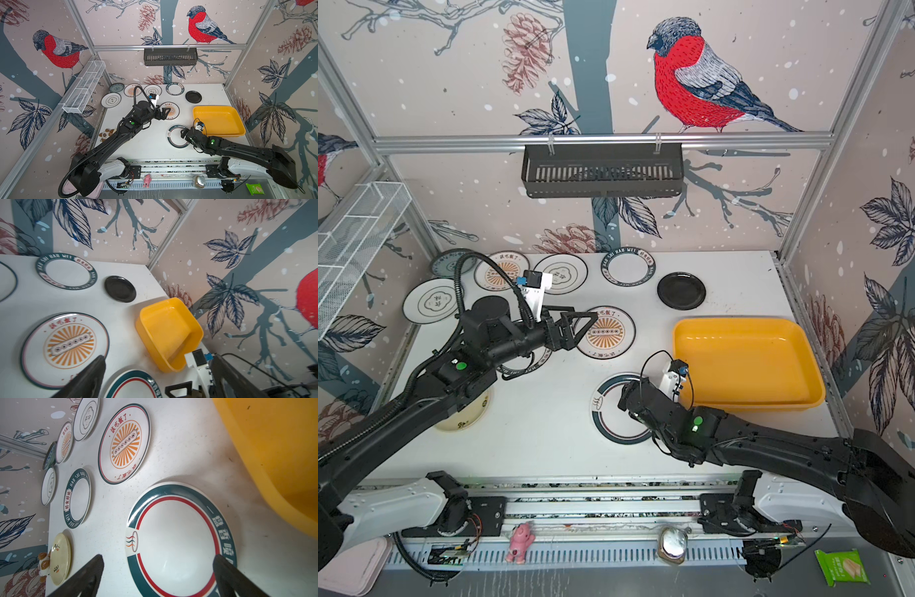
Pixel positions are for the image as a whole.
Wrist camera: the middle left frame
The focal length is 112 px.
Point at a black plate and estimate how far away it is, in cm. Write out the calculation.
Location: (120, 289)
Opposite edges: (104, 281), (135, 296)
Apparent size = sqrt((135 - 104)**2 + (296 - 281)**2) = 34 px
Physical size ~ 14.9 cm
Depth = focal length * physical size / apparent size = 112 * 14.9 / 34 = 49.1 cm
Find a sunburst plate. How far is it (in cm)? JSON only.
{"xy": [65, 347], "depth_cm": 29.0}
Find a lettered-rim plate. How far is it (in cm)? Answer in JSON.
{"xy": [66, 271], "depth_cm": 42.5}
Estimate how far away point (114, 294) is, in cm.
49.1
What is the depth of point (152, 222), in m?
0.620
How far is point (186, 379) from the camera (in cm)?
45.0
